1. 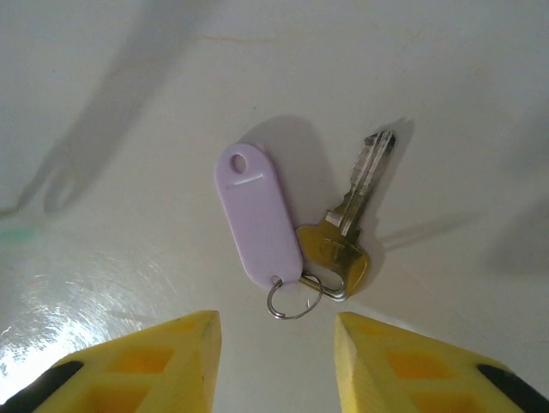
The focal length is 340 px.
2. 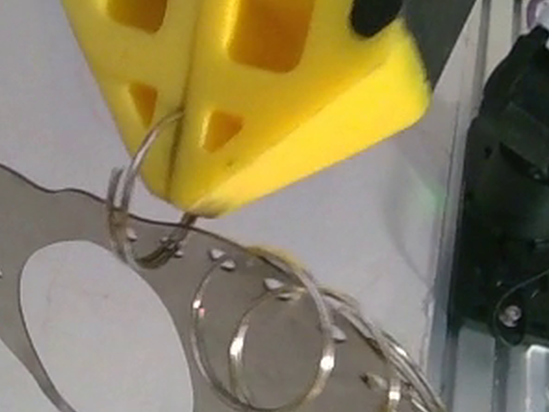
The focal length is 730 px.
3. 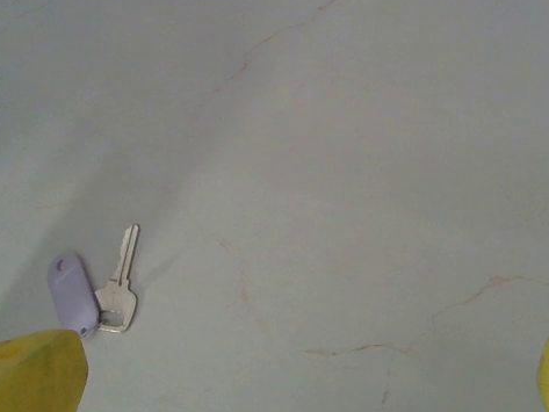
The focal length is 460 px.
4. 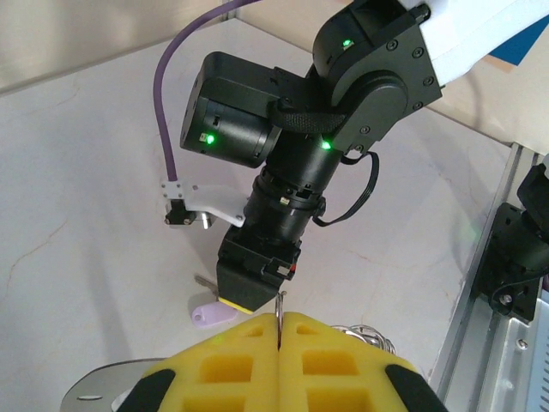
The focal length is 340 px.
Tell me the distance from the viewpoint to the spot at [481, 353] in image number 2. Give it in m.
0.45 m
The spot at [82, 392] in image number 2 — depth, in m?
0.40 m
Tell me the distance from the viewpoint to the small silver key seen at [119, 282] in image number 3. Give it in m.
0.23 m
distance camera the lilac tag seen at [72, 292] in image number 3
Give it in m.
0.23 m
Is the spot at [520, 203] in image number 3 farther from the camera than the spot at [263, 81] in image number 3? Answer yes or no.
no
